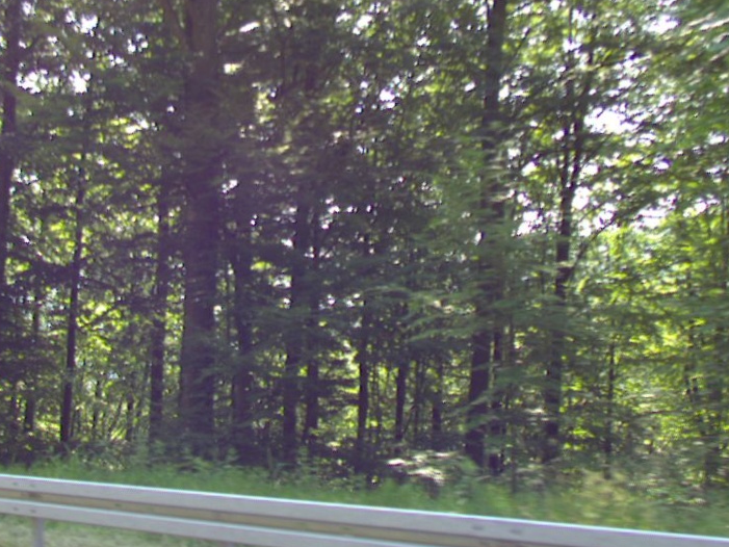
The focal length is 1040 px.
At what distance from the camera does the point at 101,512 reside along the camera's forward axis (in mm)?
7303

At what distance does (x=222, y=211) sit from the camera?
68.7 feet

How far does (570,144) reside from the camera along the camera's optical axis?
27.6m

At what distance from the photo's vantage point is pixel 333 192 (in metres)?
22.8

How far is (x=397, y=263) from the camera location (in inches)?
816

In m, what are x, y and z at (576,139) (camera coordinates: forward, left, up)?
(27.28, -5.07, 3.15)

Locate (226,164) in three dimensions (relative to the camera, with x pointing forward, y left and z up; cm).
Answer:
(1912, 256, 195)

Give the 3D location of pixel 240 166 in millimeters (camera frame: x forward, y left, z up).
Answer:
(19680, 2354, 1947)

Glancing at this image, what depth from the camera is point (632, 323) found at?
39.4 feet

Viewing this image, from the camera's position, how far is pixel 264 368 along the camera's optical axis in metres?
19.2

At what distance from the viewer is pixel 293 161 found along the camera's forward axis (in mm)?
19209

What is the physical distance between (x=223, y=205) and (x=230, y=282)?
1.85 m

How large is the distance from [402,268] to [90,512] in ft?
44.7

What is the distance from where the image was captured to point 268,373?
18.7 metres
